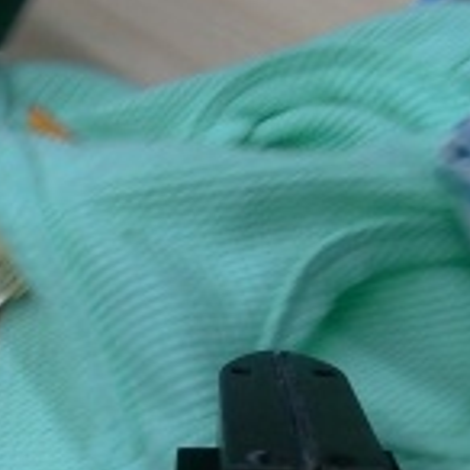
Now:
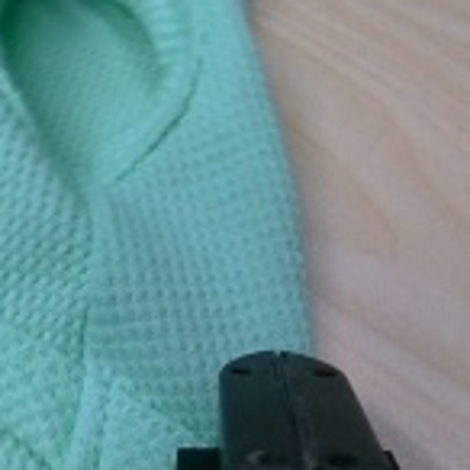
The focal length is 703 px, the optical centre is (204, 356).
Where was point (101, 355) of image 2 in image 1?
out of view
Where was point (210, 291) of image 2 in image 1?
hidden
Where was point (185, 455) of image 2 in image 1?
on the gripper
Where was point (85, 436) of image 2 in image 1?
out of view
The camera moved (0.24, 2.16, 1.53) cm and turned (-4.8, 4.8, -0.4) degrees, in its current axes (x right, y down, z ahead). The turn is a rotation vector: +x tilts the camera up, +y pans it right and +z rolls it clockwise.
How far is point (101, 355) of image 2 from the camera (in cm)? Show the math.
In image 1: out of view, so can't triangulate
Estimated depth ≈ 10.0 cm
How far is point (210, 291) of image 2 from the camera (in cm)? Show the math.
In image 1: hidden, so can't triangulate
Estimated depth ≈ 10.7 cm
